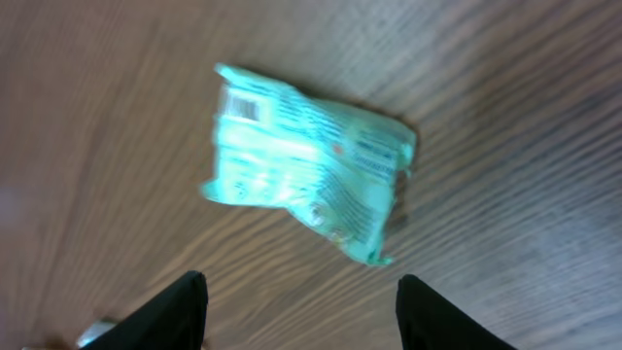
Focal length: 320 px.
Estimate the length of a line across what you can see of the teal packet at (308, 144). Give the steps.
True size ~ 6.2 cm
Endpoints: (287, 209), (324, 100)
Size in the image = sqrt((324 - 287)**2 + (209 - 100)**2) = 115 px
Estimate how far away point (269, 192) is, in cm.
17.6
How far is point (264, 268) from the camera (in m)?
0.23
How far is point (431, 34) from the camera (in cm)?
14.4
